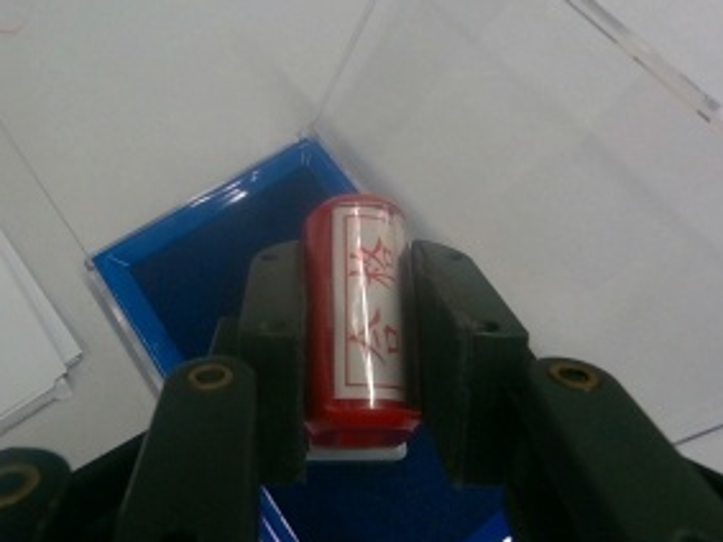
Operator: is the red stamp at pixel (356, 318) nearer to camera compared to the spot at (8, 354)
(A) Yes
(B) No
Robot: A
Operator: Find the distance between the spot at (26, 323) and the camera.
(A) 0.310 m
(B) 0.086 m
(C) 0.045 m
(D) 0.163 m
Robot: D
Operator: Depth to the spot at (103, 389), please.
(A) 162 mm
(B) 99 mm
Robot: A
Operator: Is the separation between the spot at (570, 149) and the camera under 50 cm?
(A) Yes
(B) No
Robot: A
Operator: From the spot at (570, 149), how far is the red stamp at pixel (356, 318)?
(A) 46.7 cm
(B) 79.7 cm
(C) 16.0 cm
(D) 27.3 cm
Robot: C
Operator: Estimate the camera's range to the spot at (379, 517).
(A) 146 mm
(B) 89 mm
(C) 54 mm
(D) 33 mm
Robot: A
